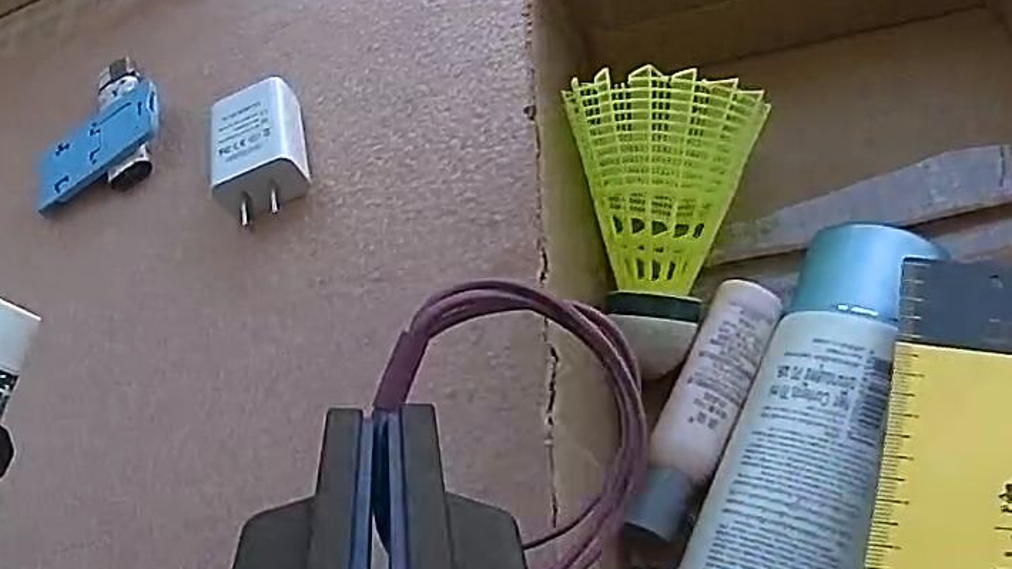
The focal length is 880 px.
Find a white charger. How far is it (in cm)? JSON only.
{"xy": [258, 151], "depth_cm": 33.4}
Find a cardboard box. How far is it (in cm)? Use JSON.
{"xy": [955, 69], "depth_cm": 24.3}
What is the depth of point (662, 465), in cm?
21.0
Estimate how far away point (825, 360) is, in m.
0.192
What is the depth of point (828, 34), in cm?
27.1
